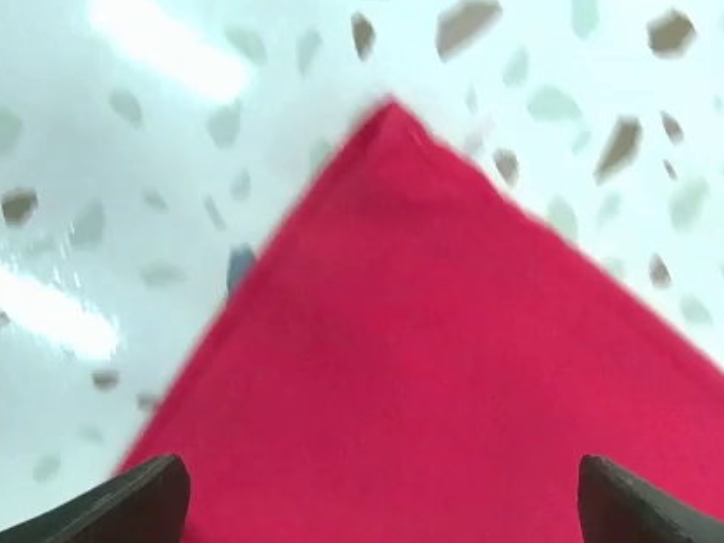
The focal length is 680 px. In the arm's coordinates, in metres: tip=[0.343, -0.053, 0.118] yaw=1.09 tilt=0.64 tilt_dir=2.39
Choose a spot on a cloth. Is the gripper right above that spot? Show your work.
Cloth: pixel (389, 408)
Spot straight below the gripper: (333, 359)
Error right in the picture ~ 0.021 m
Error up in the picture ~ -0.021 m
Picture right, in the arm's axes = (cos(yaw), sin(yaw)) = (cos(1.09), sin(1.09)) = (0.462, 0.887)
Picture up, in the arm's axes = (-sin(yaw), cos(yaw)) = (-0.887, 0.462)
Move = error right * picture right + error up * picture up = 0.021 * (0.462, 0.887) + (-0.021) * (-0.887, 0.462) = (0.028, 0.009) m
Goal = tip + move = (0.343, -0.053) + (0.028, 0.009) = (0.371, -0.044) m
Length of the move = sqrt(0.028**2 + 0.009**2) = 0.029 m
Lined up (within 0.02 m)? 0.029 >= 0.02, so no
